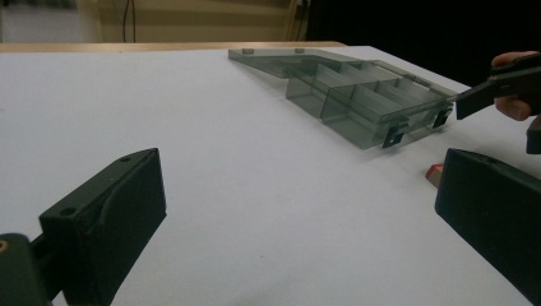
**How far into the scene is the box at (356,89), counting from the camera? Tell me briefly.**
Estimated at 31.7 cm.

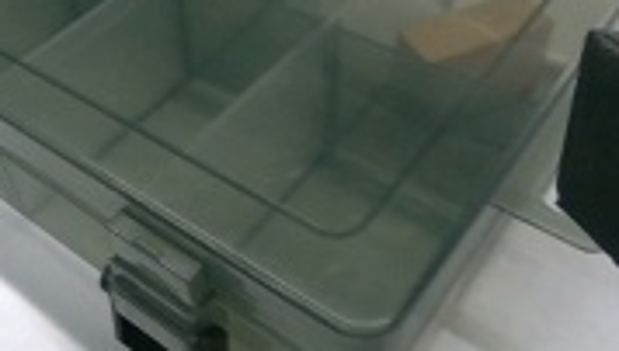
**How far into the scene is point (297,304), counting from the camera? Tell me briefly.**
Estimated at 11.8 cm.

